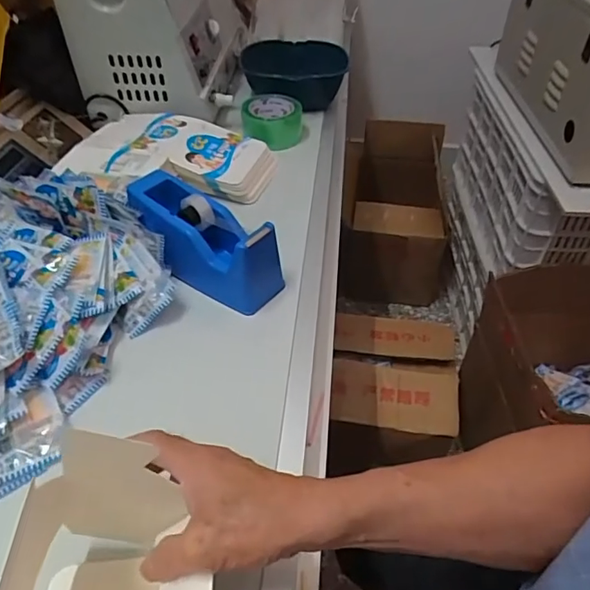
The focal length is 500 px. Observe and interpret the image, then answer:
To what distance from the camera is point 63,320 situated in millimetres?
499

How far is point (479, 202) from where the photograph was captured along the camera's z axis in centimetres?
133.2

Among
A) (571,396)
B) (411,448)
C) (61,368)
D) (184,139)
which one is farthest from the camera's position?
(571,396)

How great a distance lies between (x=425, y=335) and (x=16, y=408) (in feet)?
2.625

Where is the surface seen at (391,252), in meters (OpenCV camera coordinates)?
(0.279, -0.122, 1.431)

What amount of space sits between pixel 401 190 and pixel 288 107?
0.796 meters

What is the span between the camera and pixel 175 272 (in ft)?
2.056

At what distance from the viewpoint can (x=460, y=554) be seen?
1.094ft

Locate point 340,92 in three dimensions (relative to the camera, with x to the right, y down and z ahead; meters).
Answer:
(0.093, -0.414, 1.009)

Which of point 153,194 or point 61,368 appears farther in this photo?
point 153,194

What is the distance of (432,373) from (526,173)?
0.443 meters

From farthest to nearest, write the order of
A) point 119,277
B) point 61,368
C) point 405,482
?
point 119,277 > point 61,368 > point 405,482

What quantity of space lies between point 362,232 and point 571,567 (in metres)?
1.121

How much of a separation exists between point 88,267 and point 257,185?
0.293m

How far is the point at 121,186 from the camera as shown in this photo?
679 millimetres

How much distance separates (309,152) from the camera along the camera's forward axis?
0.866m

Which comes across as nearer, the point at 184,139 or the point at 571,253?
the point at 184,139

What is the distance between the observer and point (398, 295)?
1.538 m

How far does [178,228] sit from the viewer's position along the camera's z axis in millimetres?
578

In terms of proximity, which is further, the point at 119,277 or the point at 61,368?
the point at 119,277

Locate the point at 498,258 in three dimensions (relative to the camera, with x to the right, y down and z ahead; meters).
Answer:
(0.475, -0.087, 1.152)

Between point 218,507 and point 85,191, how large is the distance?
0.400 meters

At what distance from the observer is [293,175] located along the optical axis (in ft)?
2.680
